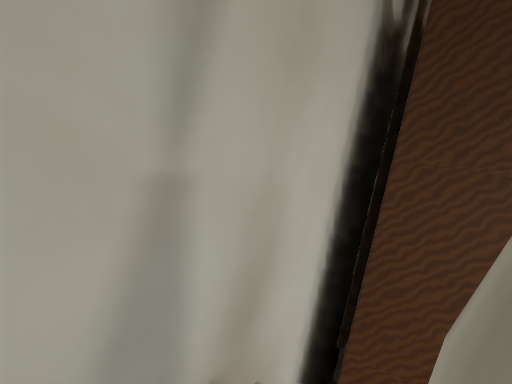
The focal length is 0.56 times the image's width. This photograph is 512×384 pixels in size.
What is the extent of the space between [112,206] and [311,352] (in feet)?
4.958

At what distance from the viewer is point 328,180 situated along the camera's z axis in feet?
3.792

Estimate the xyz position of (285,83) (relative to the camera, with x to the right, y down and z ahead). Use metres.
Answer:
(0.072, -0.266, 0.717)

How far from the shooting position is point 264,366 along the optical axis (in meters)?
1.029

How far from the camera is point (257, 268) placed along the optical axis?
81.5 cm

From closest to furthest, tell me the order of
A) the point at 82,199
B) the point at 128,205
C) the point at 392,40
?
the point at 82,199, the point at 128,205, the point at 392,40

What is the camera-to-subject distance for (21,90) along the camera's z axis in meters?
0.294

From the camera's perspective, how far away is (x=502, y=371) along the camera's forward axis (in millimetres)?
268

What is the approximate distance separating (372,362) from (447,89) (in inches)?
40.84

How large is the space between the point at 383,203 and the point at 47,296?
105.4 cm

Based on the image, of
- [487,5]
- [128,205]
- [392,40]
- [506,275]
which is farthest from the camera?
[392,40]

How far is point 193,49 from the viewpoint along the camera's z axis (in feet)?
1.511

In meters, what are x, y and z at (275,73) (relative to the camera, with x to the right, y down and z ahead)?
(0.045, -0.271, 0.670)

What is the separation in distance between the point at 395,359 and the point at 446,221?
21.51 inches

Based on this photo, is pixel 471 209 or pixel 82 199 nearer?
pixel 82 199

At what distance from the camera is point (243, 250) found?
72.9cm

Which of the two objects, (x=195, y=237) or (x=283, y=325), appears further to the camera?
(x=283, y=325)

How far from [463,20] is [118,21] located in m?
1.112

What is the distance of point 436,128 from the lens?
3.323ft

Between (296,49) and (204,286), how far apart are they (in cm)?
60.2

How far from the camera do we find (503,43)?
3.005 ft

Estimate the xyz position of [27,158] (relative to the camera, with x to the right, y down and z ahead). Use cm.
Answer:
(-24.3, -3.6, 31.1)

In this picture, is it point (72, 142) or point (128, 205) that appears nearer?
point (72, 142)
